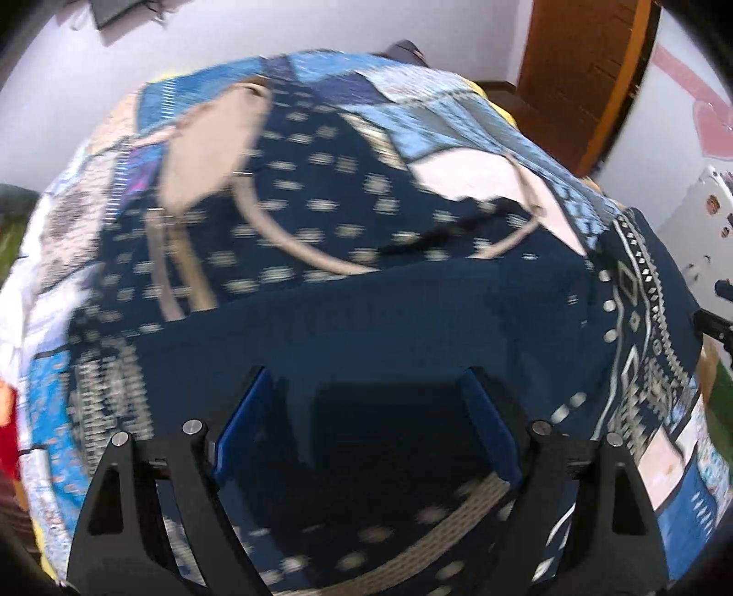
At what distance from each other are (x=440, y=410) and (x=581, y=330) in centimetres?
10.2

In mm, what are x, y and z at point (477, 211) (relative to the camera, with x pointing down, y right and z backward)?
(-49, 65, -152)

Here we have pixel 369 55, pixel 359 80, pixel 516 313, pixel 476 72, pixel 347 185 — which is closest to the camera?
pixel 516 313

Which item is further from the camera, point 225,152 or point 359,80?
point 359,80

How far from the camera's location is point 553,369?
125 millimetres

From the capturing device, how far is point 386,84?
297 millimetres

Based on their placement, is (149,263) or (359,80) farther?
(359,80)

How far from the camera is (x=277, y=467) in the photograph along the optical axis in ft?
0.375

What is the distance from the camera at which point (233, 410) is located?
81 mm

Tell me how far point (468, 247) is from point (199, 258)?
0.531 feet

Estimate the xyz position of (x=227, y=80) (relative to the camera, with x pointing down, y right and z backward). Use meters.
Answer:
(-0.386, -0.252, -0.347)

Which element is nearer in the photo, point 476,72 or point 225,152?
point 225,152

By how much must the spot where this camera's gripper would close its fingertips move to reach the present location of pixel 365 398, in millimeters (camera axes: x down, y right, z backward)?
(13, 0, 7)

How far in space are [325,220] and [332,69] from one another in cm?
38.3

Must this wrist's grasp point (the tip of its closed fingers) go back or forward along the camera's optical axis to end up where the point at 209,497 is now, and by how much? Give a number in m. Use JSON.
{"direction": "back", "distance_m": 0.085}

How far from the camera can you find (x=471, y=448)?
11.3 centimetres

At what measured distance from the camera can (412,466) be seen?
0.113 meters

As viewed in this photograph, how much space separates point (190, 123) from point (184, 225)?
0.569 feet

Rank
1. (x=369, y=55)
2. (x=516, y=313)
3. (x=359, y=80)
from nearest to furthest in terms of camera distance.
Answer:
(x=516, y=313), (x=359, y=80), (x=369, y=55)

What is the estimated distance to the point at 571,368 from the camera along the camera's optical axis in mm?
124

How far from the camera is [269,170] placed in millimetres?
171

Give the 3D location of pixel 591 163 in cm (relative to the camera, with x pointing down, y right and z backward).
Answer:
(-55.8, 95.4, -81.3)

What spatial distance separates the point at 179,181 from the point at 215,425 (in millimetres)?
203

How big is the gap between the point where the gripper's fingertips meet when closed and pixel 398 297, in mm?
38

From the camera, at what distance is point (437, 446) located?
0.115 metres

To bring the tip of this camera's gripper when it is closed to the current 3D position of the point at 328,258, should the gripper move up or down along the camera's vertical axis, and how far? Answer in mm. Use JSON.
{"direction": "up", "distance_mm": 55}

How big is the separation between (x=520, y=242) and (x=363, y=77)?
0.333 m
